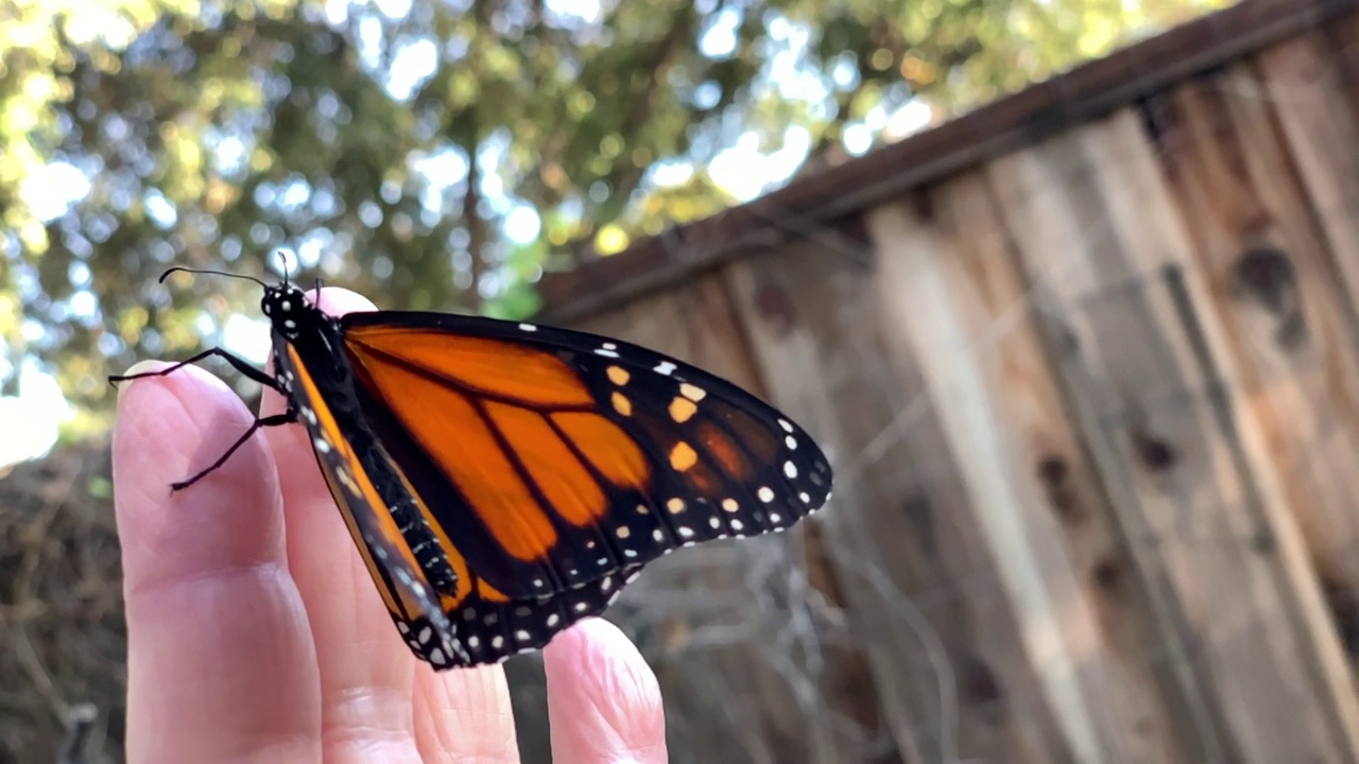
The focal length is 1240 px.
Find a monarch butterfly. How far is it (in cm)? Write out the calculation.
Position in the image: (518, 464)
Edges: (110, 377), (816, 507)
Span in the image = √((816 - 110)² + (507 - 377)²) = 718 px
Physical span ≈ 6.9 cm
Depth = focal length · physical span / span in the image = 1240 · 6.9 / 718 = 11.9 cm
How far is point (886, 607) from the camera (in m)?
0.173
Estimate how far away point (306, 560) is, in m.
0.117
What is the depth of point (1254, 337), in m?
0.165
